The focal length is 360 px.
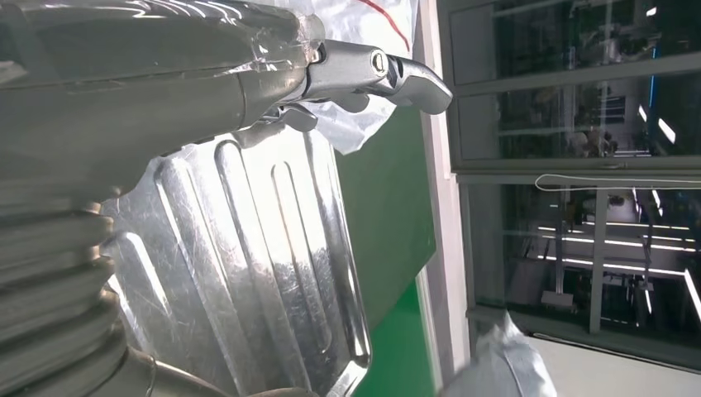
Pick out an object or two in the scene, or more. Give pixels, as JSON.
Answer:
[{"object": "scale tray", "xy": [247, 273]}]

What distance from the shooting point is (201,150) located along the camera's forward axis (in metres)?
0.23

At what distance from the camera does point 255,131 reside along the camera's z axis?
0.879ft
